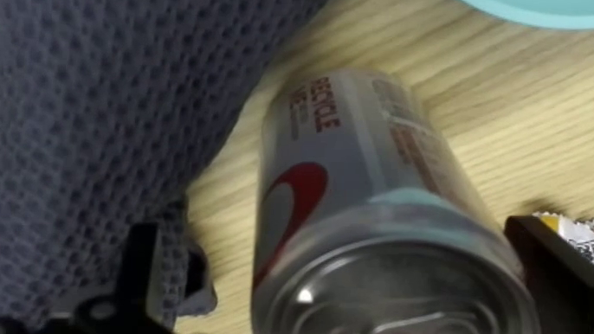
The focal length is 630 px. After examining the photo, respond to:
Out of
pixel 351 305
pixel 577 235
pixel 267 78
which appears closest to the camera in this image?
pixel 351 305

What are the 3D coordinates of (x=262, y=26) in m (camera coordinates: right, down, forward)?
(-0.009, -0.037, 0.169)

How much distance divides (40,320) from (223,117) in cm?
7.5

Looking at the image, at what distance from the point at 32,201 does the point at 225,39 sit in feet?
0.211

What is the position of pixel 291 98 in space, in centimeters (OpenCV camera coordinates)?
(-0.2, -2.1, 19.4)

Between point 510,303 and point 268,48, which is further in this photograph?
point 268,48

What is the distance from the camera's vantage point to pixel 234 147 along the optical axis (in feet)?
0.723

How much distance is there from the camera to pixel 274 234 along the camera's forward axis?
0.444 ft

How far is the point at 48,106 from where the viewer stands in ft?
0.476

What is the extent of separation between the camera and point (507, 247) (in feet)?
0.436

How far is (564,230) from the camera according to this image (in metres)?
0.227

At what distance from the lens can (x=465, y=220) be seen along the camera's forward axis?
128mm

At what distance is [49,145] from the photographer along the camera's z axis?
146 mm

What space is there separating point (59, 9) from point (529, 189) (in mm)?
168

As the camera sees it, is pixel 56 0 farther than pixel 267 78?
No

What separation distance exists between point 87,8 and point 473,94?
12.9cm

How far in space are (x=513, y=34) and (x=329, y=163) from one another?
9.5 cm

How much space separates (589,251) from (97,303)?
0.183m

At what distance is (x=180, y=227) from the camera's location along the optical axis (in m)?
0.195

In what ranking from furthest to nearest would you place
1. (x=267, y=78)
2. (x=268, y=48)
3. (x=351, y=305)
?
(x=267, y=78) > (x=268, y=48) > (x=351, y=305)

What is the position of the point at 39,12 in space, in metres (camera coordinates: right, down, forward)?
(-0.060, -0.036, 0.142)

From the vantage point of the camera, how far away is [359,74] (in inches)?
7.62
